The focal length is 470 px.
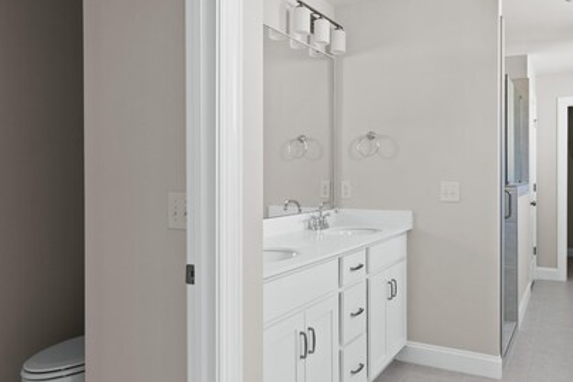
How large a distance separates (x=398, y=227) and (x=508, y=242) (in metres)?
0.85

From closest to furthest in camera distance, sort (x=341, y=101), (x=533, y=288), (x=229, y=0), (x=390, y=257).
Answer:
(x=229, y=0), (x=390, y=257), (x=341, y=101), (x=533, y=288)

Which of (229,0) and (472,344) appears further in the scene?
(472,344)

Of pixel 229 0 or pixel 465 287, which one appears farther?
pixel 465 287

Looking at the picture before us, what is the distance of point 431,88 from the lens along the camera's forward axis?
2.90 m

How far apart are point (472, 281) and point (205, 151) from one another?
207cm

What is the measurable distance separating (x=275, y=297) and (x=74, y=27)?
2072mm

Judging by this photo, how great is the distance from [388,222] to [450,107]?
0.83 meters

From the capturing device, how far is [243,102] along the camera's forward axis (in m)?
1.47

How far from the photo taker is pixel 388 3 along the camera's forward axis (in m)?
3.05

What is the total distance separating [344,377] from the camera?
2185 millimetres

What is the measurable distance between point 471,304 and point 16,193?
2588mm

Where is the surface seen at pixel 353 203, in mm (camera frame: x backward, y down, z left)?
(-3214, 86, -465)

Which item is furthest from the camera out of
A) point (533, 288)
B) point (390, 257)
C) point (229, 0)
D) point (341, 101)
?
point (533, 288)

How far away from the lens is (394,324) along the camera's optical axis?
9.10 feet

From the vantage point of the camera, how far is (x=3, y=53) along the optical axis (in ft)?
8.33

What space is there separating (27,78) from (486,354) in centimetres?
298

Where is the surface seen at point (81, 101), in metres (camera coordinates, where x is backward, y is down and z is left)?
(-2.88, -0.52, 1.15)

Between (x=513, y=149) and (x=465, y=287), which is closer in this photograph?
(x=465, y=287)

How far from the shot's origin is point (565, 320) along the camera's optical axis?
364 cm

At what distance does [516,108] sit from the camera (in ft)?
11.2

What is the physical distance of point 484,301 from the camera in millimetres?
2751

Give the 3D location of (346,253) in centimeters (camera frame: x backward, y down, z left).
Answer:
(-217, 29, -28)
